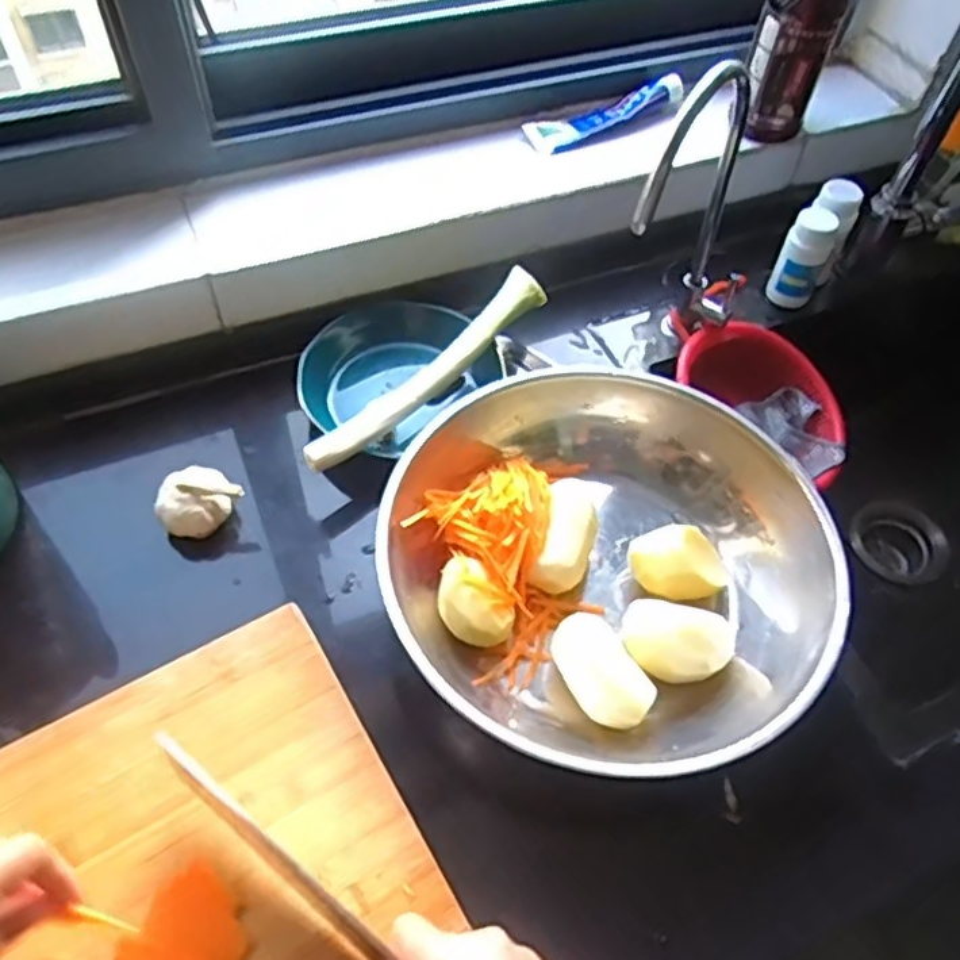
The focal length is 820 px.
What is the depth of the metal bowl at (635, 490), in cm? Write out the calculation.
Edge pixels: (376, 572), (849, 572)
Physical span ≈ 33.9 cm
Apparent span = 849 − 376 = 473 px
Distance = focal length × physical span ÷ apparent span = 820 × 33.9 ÷ 473 = 58.8 cm
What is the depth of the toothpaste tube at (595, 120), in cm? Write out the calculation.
Edge pixels: (528, 143), (684, 89)
Physical span ≈ 16.1 cm
Apparent span = √((684 − 528)² + (143 − 89)²) = 165 px
Distance = focal length × physical span ÷ apparent span = 820 × 16.1 ÷ 165 = 80.0 cm
